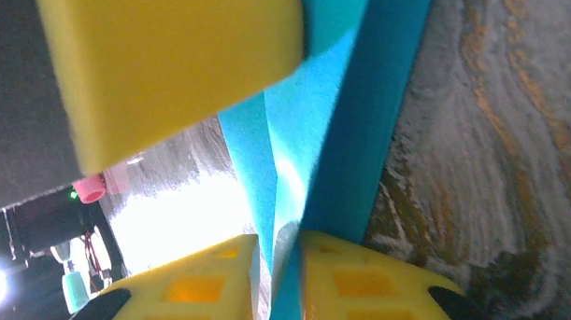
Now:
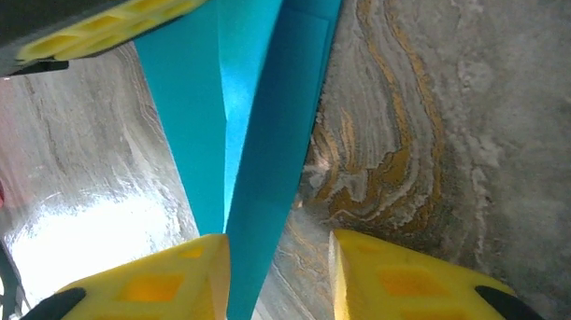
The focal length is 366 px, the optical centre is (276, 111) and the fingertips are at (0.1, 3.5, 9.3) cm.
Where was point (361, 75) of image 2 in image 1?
[464, 137]
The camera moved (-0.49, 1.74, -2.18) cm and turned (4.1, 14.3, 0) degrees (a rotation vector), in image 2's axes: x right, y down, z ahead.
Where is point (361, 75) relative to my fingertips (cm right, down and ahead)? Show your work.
Same point in image 1: (464, 137)
Lens distortion: small
With the camera's turn undone = (464, 137) rotated by (-4.1, -14.3, 0) degrees = (361, 160)
Parallax in y = 160 - 75 = 85 px
Pixels from centre = 160 - 111 = 49 px
Depth = (focal length * move down - pixels from centre * move ahead) / parallax = (366 * 1.74 - 49 * (-2.18)) / 85 = (636.84 - (-106.82)) / 85 = 743.66 / 85 = 8.7 cm
Right of the camera = (x - centre x) * depth / focal length = (361 - 276) * 8.7 / 366 = 2.0 cm
Down from the camera = (y - centre y) * depth / focal length = (75 - 111) * 8.7 / 366 = -0.9 cm
From the fingertips = (right, down, depth) - fingertips = (2.0, -0.9, 8.7) - (0.1, 3.5, 9.3) = (1.9, -4.4, -0.6) cm
Between the fingers? no
